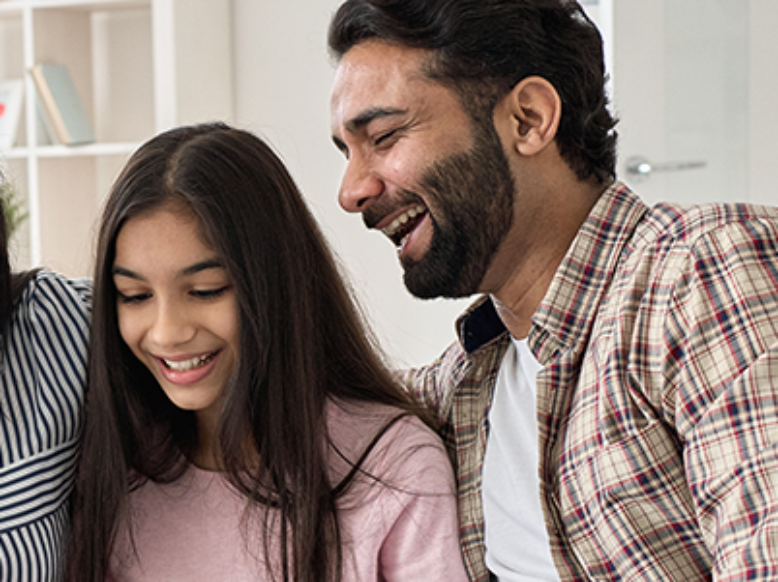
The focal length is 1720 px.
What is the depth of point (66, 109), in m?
4.402
